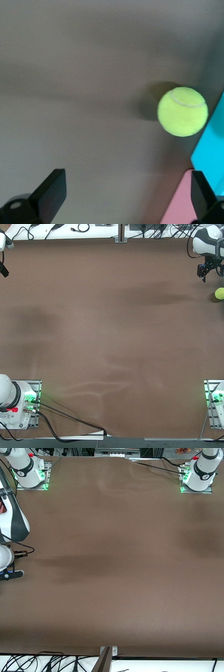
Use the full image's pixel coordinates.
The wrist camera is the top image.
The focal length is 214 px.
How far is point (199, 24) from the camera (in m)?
0.275
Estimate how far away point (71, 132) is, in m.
0.311
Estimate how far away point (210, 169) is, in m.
0.337
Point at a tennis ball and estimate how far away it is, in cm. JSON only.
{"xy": [182, 111], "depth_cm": 27.7}
